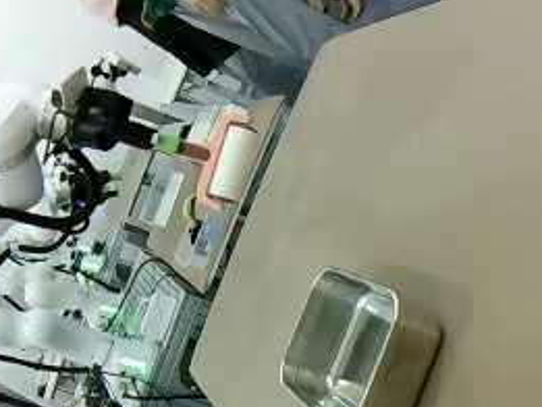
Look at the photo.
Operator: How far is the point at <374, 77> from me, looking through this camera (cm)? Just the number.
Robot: 97.6
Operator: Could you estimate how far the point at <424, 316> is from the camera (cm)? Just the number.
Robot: 60.1
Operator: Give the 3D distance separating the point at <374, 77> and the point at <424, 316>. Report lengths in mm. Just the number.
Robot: 455
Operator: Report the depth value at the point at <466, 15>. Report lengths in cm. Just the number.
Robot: 81.2
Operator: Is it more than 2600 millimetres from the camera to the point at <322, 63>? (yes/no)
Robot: No.
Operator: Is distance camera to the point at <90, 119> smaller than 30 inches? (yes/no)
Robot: No.
